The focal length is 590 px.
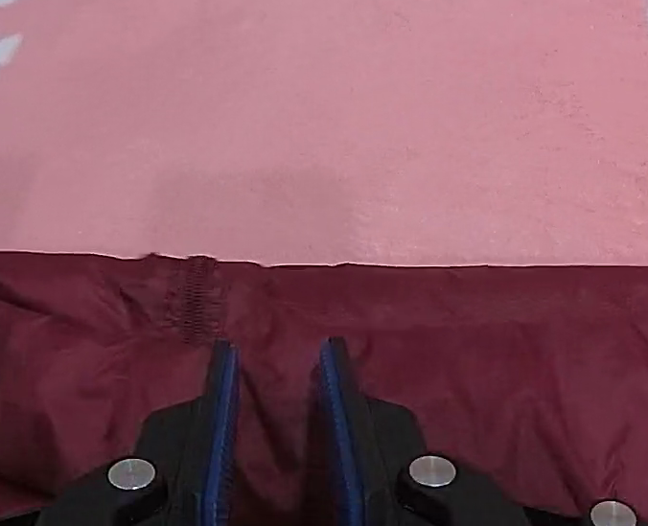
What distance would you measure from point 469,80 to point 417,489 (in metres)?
0.264

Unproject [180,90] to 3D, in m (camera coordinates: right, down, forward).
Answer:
(-0.086, -0.104, 0.341)

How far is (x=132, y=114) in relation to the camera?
13.22 inches

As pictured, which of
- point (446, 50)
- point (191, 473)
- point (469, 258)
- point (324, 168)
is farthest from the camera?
point (446, 50)

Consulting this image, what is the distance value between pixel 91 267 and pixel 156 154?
13.2cm

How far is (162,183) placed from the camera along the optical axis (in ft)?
0.967

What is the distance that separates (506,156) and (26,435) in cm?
22.8

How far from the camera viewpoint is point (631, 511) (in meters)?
0.069

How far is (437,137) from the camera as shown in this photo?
0.280m

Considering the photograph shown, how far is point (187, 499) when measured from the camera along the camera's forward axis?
7.6 cm

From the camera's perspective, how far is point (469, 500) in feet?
0.241

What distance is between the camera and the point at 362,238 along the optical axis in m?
0.252

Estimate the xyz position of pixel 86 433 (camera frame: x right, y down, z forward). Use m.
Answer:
(-0.063, 0.047, 0.147)

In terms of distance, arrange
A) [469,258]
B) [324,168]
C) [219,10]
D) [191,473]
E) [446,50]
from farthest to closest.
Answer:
1. [219,10]
2. [446,50]
3. [324,168]
4. [469,258]
5. [191,473]

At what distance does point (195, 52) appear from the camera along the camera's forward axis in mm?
362

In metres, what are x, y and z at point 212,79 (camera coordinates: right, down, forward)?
(-0.067, -0.110, 0.341)

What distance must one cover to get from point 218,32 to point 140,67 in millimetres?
57

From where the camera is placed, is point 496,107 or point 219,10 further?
point 219,10

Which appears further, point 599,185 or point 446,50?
point 446,50

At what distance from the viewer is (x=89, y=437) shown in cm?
14.6

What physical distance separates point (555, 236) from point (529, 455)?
4.90 inches

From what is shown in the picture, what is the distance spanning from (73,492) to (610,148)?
266 mm
